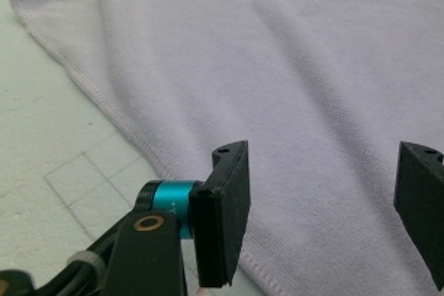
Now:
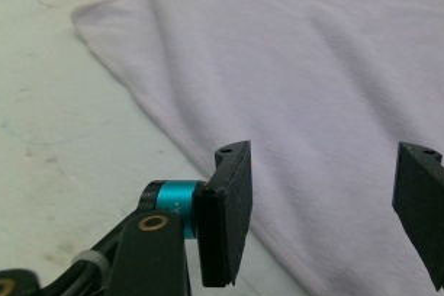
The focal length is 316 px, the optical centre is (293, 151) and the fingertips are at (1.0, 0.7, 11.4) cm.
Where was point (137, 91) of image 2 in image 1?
[72, 69]
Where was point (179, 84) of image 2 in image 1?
[112, 60]
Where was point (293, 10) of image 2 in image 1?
out of view
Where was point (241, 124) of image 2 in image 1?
[175, 98]
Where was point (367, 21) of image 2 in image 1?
[307, 5]
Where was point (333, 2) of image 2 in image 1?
out of view
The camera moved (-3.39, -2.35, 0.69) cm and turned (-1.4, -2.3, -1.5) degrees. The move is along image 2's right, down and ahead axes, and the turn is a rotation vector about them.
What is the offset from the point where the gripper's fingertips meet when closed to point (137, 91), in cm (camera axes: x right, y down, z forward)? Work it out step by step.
In image 1: (72, 69)
Lens distortion: small
Corrected for the turn = (72, 69) rotated by (1.4, 2.3, 1.5) degrees = (91, 58)
Shift in x = 91 - 137 = -46 px
Pixels from centre = 91 - 293 = -202 px
Depth = (focal length * move right - pixels from centre * move ahead) / shift = (316 * (-3.39) - (-202) * 0.69) / (-46) = (-1071.24 - (-139.38)) / (-46) = -931.86 / (-46) = 20.3 cm
Right of the camera = (x - centre x) * depth / focal length = (137 - 293) * 20.3 / 316 = -10.0 cm
Down from the camera = (y - centre y) * depth / focal length = (91 - 151) * 20.3 / 316 = -3.9 cm
Offset = (right, down, depth) - fingertips = (-10.0, -3.9, 20.3) - (1.0, 0.7, 11.4) = (-11.0, -4.6, 8.9) cm
Would the fingertips close on that exact spot? no
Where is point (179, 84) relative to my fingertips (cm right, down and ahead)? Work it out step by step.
In image 1: (112, 60)
Lens distortion: small
Corrected for the turn = (112, 60) rotated by (1.4, 2.3, 1.5) degrees = (130, 49)
Shift in x = 130 - 179 = -49 px
Pixels from centre = 130 - 293 = -163 px
Depth = (focal length * move right - pixels from centre * move ahead) / shift = (316 * (-3.39) - (-163) * 0.69) / (-49) = (-1071.24 - (-112.47)) / (-49) = -958.77 / (-49) = 19.6 cm
Right of the camera = (x - centre x) * depth / focal length = (179 - 293) * 19.6 / 316 = -7.1 cm
Down from the camera = (y - centre y) * depth / focal length = (84 - 151) * 19.6 / 316 = -4.2 cm
Offset = (right, down, depth) - fingertips = (-7.1, -4.2, 19.6) - (1.0, 0.7, 11.4) = (-8.1, -4.9, 8.2) cm
Would the fingertips close on that exact spot? no
